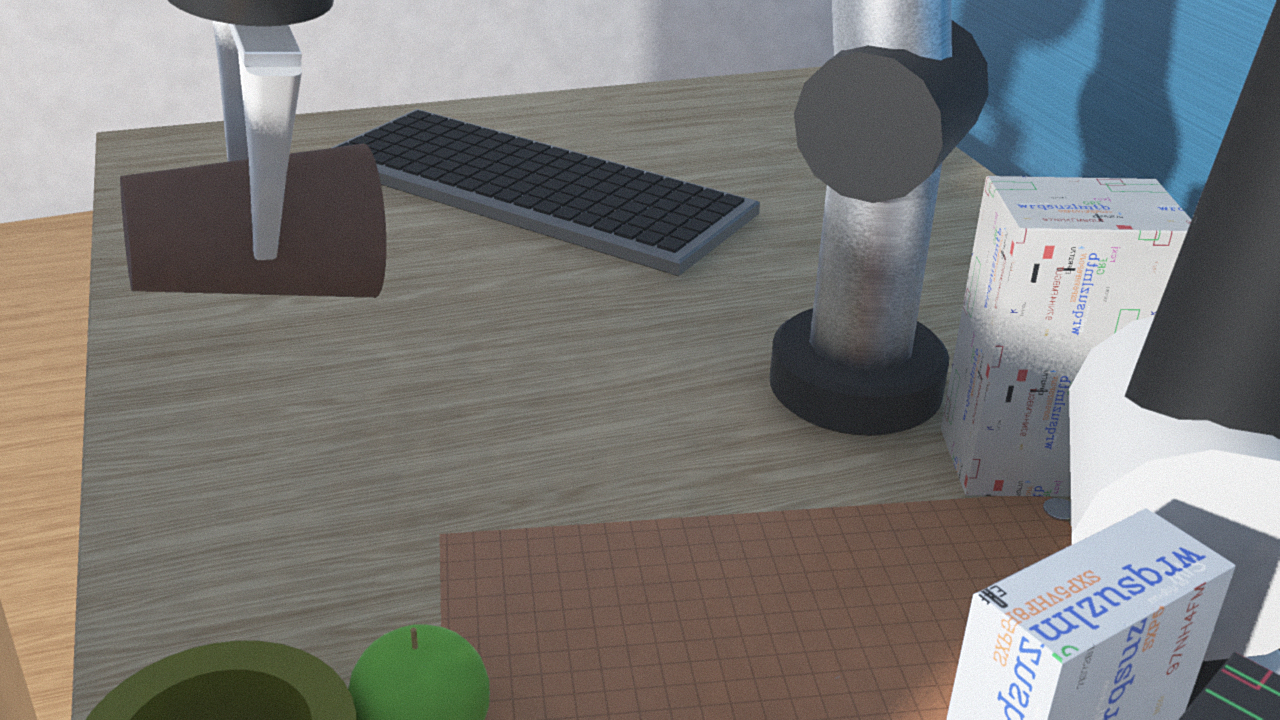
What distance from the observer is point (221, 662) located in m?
0.553

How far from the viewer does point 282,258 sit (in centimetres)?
58.5

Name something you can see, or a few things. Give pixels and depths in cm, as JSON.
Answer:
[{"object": "keyboard", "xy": [555, 190], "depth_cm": 105.1}, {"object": "coin", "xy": [1058, 509], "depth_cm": 73.3}]

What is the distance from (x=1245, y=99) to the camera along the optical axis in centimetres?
45.6

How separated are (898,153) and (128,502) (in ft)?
1.524

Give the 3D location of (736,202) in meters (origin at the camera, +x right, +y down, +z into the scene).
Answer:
(0.077, -0.126, 1.038)

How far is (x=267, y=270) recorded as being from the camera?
1.925ft

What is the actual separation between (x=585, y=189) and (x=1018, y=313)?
458 mm

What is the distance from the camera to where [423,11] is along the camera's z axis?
122.64 inches

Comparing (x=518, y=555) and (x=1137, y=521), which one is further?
(x=518, y=555)

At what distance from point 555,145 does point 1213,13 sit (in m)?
0.549

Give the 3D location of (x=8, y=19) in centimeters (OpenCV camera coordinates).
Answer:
(-134.4, -72.5, 276.0)

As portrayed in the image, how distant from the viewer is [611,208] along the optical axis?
1.022 metres

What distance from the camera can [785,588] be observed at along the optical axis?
673 mm

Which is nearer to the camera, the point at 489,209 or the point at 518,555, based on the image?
the point at 518,555

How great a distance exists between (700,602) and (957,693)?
23.1 cm

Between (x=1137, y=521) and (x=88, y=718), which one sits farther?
(x=88, y=718)

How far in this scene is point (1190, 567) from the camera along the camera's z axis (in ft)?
1.433
